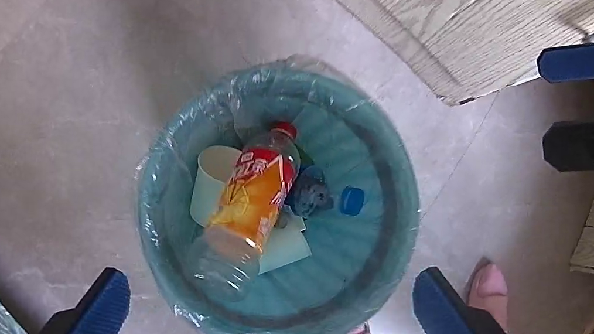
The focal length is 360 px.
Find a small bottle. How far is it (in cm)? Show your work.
Location: (226, 252)
Edges: (221, 194), (275, 223)
Size in pixels = √((275 − 221)² + (223 − 194)²) = 61 px
True size ≈ 5.6 cm
Distance = focal length × true size / size in pixels = 360 × 5.6 / 61 = 33.0 cm
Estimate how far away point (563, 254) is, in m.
0.657
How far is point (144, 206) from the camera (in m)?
0.267
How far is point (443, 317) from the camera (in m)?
0.089
